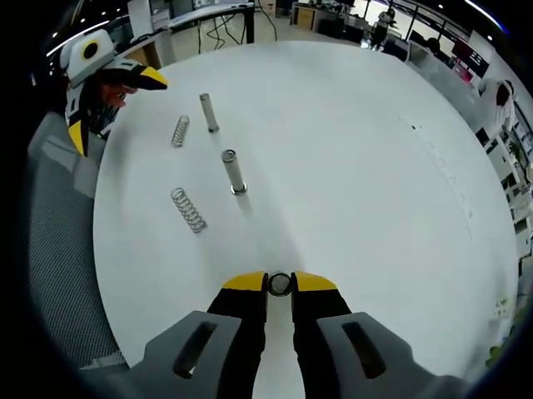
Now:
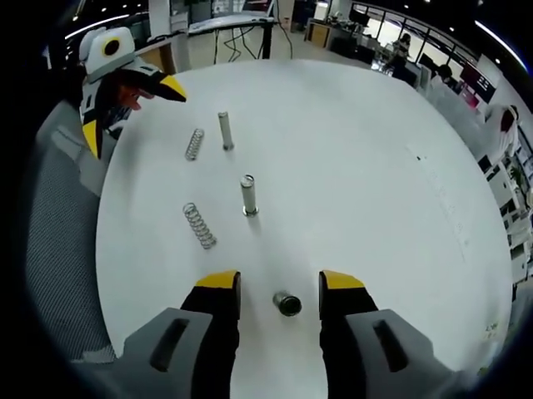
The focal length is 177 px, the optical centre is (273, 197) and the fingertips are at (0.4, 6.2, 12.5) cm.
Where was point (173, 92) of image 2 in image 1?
[154, 82]
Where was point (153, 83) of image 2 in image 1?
[134, 76]
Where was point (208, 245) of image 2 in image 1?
[198, 228]
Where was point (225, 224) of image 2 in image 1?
[214, 205]
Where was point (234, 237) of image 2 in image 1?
[224, 218]
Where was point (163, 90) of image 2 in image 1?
[144, 81]
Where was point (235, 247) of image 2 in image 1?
[225, 228]
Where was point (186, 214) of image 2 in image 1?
[174, 199]
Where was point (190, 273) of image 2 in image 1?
[183, 261]
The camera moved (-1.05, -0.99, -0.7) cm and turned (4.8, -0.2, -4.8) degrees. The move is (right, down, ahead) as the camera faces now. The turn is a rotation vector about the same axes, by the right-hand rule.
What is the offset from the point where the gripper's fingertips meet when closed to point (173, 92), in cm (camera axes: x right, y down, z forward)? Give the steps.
Same point in image 1: (154, 82)
Lens distortion: too large to triangulate
Estimated depth ≈ 16.7 cm
Right of the camera ≈ -12.5 cm
Down from the camera ≈ -13.1 cm
Offset = (right, down, depth) − fingertips = (-12.5, -13.1, 16.7) − (0.4, 6.2, 12.5) = (-12.9, -19.3, 4.2) cm
Between the fingers? no
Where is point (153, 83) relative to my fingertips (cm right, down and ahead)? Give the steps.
Same point in image 1: (134, 76)
Lens distortion: too large to triangulate
Estimated depth ≈ 15.0 cm
Right of the camera ≈ -15.2 cm
Down from the camera ≈ -14.4 cm
Offset = (right, down, depth) − fingertips = (-15.2, -14.4, 15.0) − (0.4, 6.2, 12.5) = (-15.6, -20.6, 2.5) cm
Between the fingers? no
